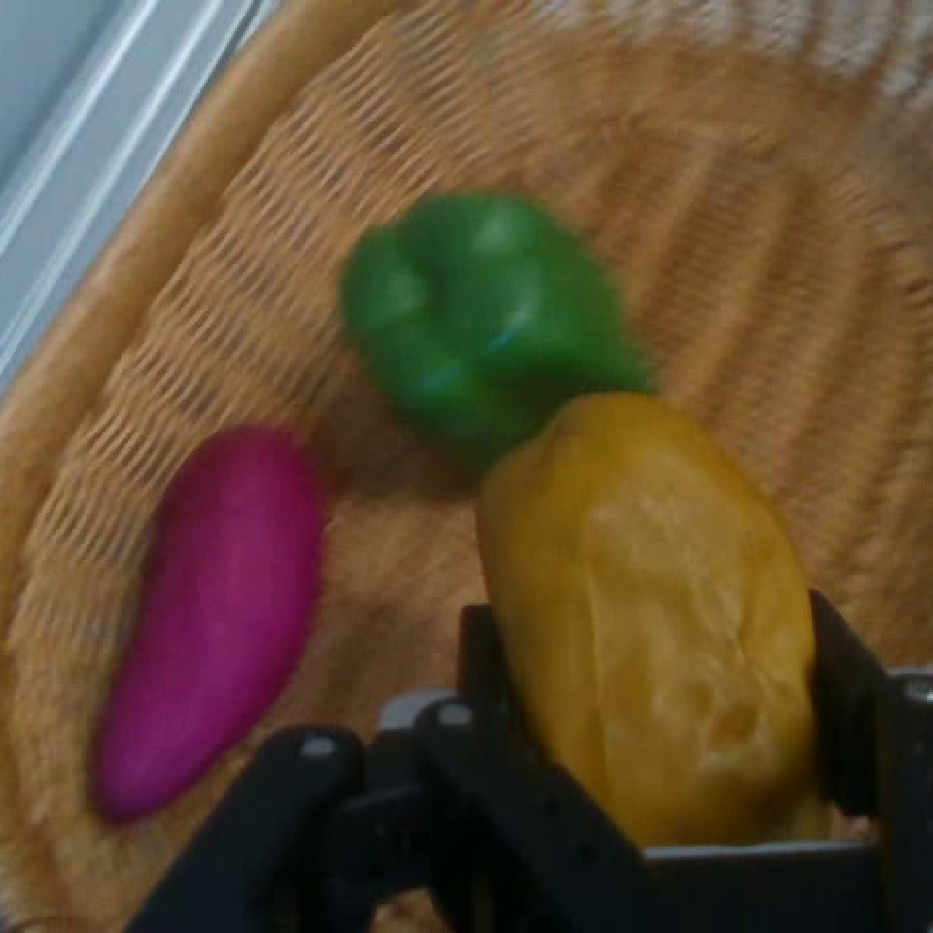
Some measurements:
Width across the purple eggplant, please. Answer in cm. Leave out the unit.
4.5
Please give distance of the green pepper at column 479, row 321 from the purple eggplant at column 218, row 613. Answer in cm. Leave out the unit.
9.9
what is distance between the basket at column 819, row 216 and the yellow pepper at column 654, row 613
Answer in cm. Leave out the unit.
24.4
